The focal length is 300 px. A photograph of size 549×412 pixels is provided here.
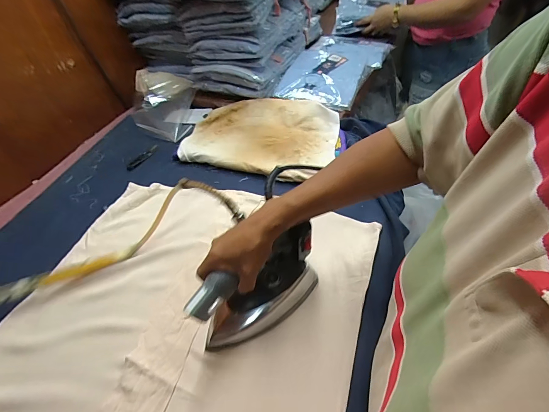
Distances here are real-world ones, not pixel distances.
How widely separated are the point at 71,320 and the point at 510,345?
557 millimetres

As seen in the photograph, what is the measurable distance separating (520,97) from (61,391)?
0.598 metres

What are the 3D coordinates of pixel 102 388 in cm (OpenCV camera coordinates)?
(-23.0, 24.5, 40.4)

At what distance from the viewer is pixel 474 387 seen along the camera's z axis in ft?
0.509

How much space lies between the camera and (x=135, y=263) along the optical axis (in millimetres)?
532

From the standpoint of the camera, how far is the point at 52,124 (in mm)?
773

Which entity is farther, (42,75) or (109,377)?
(42,75)

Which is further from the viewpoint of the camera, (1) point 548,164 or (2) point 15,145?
(2) point 15,145

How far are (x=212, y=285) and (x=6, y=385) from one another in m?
0.334

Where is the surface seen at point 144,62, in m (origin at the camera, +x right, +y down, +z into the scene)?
(-0.403, -0.447, 0.966)

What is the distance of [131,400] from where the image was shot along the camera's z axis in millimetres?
389

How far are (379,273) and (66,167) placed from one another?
0.779 m

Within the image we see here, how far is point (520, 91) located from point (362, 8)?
1.150 m

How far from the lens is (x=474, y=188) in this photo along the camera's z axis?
0.228 meters

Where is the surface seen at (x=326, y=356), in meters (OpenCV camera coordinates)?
(0.072, 0.208, 0.399)

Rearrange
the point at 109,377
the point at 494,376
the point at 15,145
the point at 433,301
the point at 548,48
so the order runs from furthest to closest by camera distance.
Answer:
the point at 15,145, the point at 109,377, the point at 433,301, the point at 548,48, the point at 494,376

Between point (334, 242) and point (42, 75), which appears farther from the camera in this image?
point (42, 75)

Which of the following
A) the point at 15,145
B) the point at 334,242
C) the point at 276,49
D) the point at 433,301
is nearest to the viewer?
the point at 433,301

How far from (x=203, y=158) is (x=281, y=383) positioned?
1.641 feet

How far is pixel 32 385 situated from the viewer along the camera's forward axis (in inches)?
16.38

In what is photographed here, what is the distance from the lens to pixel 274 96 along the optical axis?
0.819 m

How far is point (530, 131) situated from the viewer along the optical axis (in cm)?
18.7

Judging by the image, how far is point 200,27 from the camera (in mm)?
776
